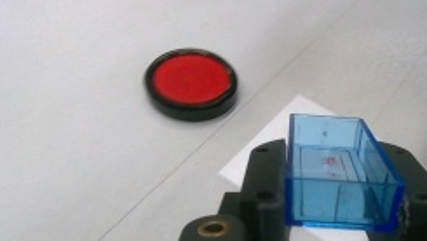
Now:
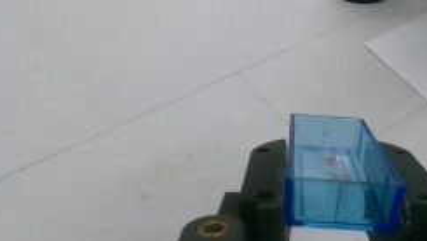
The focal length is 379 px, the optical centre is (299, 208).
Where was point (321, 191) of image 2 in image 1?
moved
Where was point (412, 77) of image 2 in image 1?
hidden
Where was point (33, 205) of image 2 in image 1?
out of view
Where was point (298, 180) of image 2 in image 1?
moved
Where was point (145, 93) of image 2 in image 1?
out of view
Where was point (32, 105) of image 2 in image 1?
out of view
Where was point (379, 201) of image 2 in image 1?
on the gripper
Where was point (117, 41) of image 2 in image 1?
out of view
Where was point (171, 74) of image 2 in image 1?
out of view
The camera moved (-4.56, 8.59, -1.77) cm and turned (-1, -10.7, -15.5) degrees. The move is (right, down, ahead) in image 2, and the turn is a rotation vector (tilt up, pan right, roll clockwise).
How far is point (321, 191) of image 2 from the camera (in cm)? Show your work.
Match in image 1: it moved, so can't triangulate
Depth: about 8.9 cm
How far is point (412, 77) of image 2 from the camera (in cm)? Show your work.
Match in image 1: hidden, so can't triangulate
Depth: about 26.7 cm
